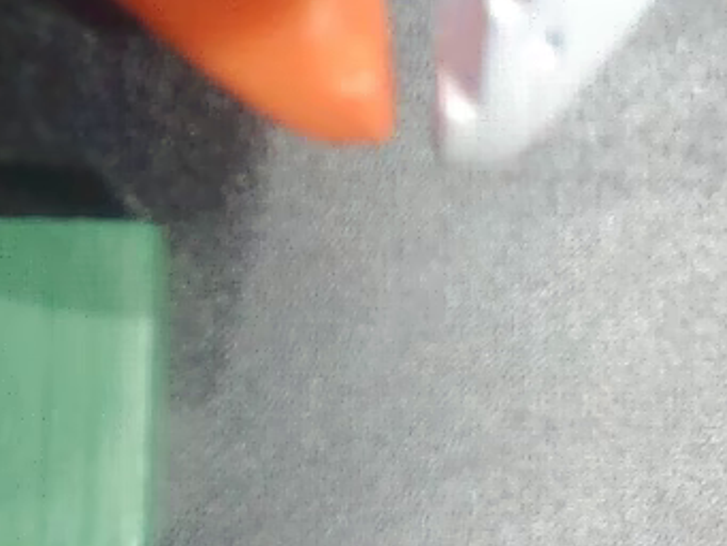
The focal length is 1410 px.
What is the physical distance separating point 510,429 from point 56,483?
0.177ft

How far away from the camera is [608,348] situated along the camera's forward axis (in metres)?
0.159

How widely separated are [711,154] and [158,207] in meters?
0.064

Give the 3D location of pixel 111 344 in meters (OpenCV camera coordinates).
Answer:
(-0.023, 0.006, 0.128)

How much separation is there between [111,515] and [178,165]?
4.8cm

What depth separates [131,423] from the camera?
0.419ft

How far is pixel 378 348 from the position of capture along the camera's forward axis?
158 millimetres

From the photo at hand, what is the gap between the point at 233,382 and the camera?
0.157 m

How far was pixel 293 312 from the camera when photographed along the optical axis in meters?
0.158

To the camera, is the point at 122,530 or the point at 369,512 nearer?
the point at 122,530

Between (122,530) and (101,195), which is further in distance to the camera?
(101,195)

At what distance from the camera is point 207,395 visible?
6.18 inches

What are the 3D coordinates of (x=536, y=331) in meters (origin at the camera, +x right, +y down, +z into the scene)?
(0.020, 0.007, 0.159)

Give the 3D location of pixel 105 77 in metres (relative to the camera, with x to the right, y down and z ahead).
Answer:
(-0.029, -0.022, 0.161)

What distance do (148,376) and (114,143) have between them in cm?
4.0

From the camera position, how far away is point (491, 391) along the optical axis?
0.518ft

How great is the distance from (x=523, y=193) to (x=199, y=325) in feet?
0.131

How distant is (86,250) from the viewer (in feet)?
0.424

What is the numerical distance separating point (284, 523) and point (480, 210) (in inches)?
1.65

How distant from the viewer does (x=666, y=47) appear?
164 millimetres

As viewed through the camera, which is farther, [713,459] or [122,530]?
[713,459]
